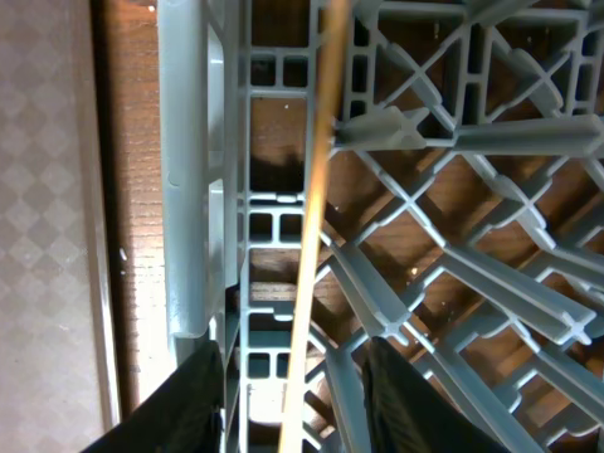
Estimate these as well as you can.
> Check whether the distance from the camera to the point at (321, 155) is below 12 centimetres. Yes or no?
No
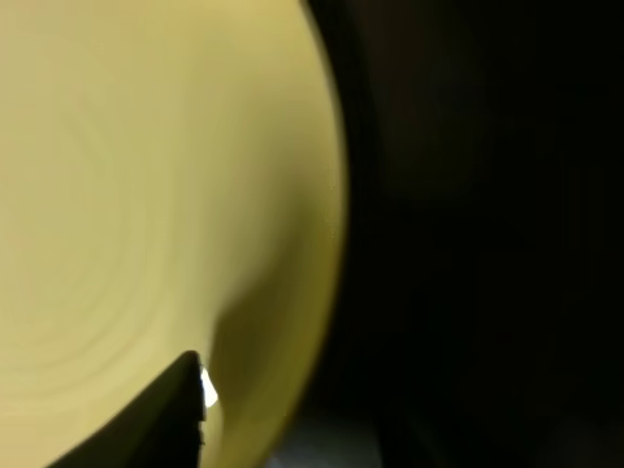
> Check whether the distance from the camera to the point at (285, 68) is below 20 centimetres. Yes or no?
Yes
